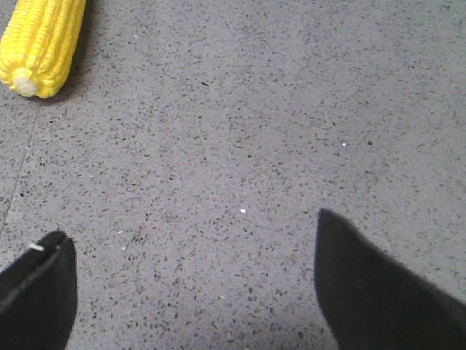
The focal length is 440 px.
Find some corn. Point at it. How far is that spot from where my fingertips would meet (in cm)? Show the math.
Where the fingertips would meet: pixel (200, 260), depth: about 11.7 cm
Corn: pixel (36, 47), depth: about 30.7 cm
Ahead = object depth - fingertip depth = 30.7 - 11.7 = 19.0 cm
Right of the fingertips: about -10.8 cm
Down from the fingertips: about -9.4 cm
Straight-line distance = sqrt(ahead^2 + right^2 + down^2) = sqrt(19.0^2 + (-10.8)^2 + (-9.4)^2) = 23.8 cm
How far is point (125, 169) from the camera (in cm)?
29.7
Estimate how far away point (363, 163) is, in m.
0.293
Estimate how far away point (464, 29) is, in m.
0.367
